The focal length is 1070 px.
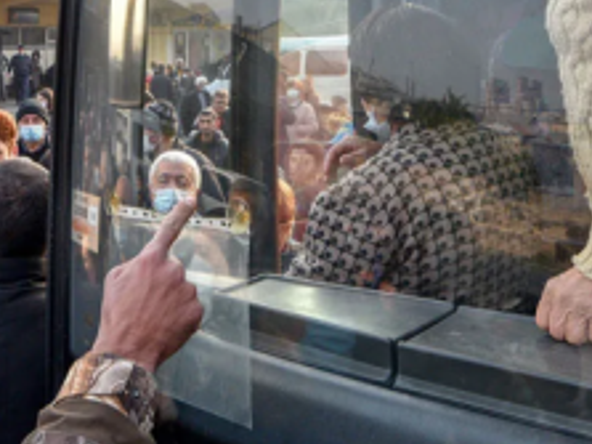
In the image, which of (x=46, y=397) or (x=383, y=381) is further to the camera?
(x=46, y=397)

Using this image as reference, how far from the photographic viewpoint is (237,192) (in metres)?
1.89

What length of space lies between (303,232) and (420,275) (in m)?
0.21

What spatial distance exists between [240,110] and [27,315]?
3.38ft

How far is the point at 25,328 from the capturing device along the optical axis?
2.62 metres

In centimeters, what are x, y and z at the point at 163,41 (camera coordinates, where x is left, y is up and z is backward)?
(25, 35, -202)

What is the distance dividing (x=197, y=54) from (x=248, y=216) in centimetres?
32

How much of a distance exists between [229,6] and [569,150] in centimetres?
68

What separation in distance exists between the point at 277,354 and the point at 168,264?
0.32 meters

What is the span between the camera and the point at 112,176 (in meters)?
2.10

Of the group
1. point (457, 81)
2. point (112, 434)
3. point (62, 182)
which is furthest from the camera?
point (62, 182)

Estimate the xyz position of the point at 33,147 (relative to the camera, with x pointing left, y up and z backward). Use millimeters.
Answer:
(2030, 571, -8072)

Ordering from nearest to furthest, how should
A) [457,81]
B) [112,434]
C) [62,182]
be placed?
1. [112,434]
2. [457,81]
3. [62,182]

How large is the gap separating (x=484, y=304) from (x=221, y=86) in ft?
1.97

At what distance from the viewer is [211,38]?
6.35 ft

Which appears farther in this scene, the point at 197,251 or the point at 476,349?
the point at 197,251

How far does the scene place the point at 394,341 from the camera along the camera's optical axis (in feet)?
5.62

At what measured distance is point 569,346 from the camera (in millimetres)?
1554

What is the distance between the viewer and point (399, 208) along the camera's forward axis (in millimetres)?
1782

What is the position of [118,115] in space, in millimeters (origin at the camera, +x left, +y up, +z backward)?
(353, 211, -2094)

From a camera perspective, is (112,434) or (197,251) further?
(197,251)

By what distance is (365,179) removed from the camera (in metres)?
1.79

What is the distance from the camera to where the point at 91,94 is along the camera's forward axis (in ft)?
7.08
